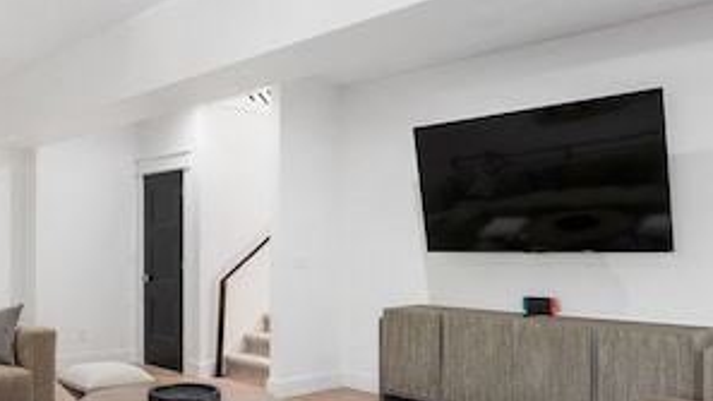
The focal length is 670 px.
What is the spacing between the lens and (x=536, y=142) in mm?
4584

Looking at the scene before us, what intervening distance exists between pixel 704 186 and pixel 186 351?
14.9 feet

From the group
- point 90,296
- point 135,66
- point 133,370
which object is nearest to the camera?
point 133,370

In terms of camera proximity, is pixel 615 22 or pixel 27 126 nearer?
pixel 615 22

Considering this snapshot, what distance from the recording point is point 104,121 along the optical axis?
5164mm

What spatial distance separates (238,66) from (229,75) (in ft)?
0.72

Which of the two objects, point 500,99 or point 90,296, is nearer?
point 500,99

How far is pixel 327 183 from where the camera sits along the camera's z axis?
19.0ft

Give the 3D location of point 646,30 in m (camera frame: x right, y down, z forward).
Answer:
(1.69, -1.00, 4.45)

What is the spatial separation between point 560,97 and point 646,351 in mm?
1735

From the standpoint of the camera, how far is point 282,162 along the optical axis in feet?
17.6

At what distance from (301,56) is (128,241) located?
412 cm

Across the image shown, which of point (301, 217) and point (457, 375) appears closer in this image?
point (457, 375)

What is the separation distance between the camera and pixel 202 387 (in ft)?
10.6

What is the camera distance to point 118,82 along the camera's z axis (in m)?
4.50

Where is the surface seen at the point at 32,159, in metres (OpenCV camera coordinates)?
(-3.21, -0.41, 6.26)

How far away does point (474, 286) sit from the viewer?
510 centimetres

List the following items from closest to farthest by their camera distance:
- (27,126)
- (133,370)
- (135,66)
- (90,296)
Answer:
1. (133,370)
2. (135,66)
3. (27,126)
4. (90,296)

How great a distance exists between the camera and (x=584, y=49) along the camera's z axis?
4673 millimetres

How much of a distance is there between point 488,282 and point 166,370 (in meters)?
3.40

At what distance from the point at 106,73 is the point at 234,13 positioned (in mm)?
1393

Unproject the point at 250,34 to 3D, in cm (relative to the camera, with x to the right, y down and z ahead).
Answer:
(-59, -88, 364)

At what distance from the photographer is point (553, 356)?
426 centimetres
